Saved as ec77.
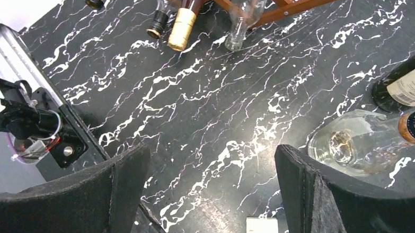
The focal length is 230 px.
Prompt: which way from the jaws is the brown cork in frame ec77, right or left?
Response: Right.

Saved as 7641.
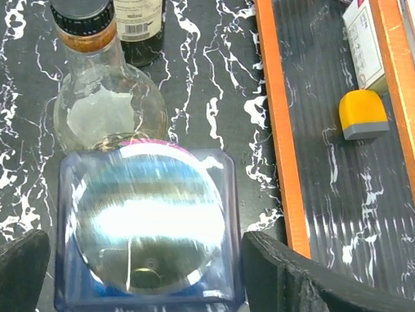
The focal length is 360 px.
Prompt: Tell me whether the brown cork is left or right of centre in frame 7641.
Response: Left.

